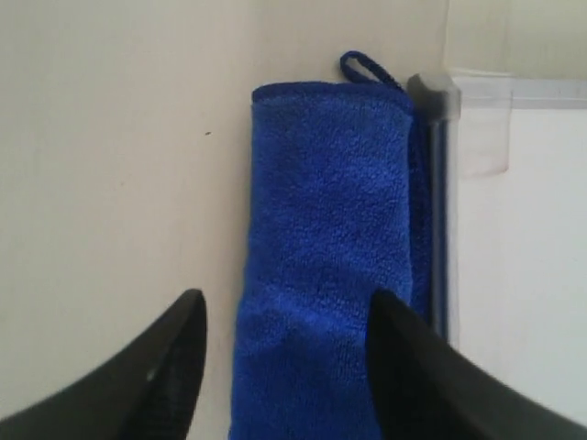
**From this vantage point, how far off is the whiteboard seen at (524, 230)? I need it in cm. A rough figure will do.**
Roughly 21 centimetres

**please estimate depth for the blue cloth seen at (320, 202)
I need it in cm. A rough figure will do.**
Roughly 17 centimetres

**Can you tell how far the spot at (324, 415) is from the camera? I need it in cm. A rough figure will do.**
Roughly 16 centimetres

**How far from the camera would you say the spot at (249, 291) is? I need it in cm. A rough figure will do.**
Roughly 17 centimetres

